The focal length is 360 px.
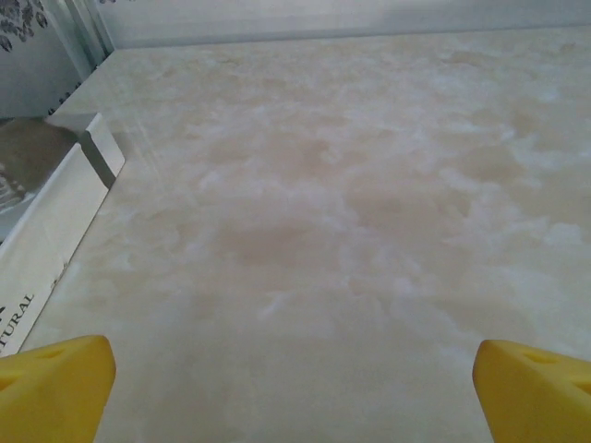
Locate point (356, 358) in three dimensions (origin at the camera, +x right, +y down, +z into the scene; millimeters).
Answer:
(29, 57, 154)

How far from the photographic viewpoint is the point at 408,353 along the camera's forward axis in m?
0.153

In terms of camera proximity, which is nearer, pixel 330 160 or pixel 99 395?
pixel 99 395

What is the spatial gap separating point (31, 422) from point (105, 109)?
0.310 m

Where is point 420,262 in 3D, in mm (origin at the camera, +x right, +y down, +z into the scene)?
(66, 19, 183)

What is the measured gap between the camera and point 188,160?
258mm

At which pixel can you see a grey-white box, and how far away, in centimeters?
(37,221), 18.0 centimeters

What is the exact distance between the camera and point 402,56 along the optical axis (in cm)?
33.0

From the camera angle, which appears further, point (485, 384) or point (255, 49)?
point (255, 49)

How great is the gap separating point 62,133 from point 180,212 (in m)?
0.088

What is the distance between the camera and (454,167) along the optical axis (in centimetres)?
22.6

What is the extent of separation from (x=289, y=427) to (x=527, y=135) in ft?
0.769

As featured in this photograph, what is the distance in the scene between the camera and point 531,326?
0.156 metres

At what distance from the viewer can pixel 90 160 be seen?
0.224m

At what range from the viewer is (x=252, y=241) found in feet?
0.665

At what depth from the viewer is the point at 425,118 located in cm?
26.3

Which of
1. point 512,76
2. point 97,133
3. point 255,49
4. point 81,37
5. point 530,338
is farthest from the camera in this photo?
point 81,37
